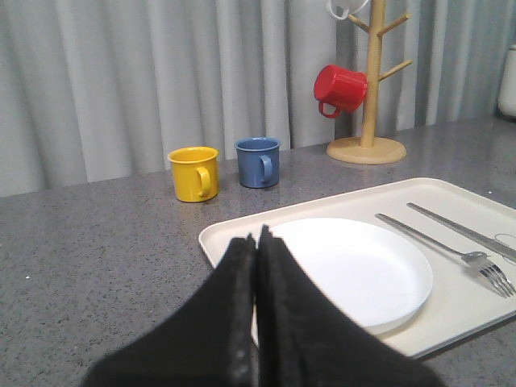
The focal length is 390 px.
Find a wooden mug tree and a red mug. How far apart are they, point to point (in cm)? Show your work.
Wooden mug tree: at (364, 149), depth ≈ 78.0 cm
Red mug: at (339, 88), depth ≈ 68.9 cm
Difference across the image ≈ 12.1 cm
Depth difference = 78.0 − 68.9 = 9.1 cm
Total distance = √(difference across the image² + depth difference²) = √(12.1² + 9.1²) = 15.1 cm
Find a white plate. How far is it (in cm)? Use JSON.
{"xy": [375, 276], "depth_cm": 40.0}
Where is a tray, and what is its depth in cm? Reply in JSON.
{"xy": [461, 306], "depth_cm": 35.6}
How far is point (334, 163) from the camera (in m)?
0.75
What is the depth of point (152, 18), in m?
0.67
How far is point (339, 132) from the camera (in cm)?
89.9
